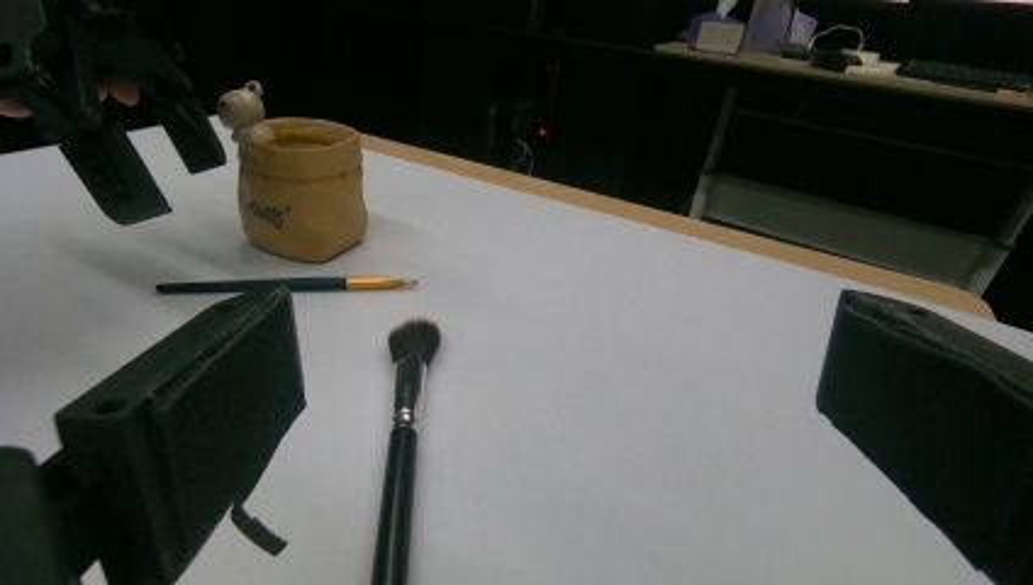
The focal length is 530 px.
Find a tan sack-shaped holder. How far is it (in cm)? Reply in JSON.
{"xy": [298, 193], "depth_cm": 32.5}
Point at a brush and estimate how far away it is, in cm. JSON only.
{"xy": [415, 340], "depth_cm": 26.4}
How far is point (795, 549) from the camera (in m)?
0.196
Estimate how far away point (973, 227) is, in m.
1.342
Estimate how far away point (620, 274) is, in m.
0.372
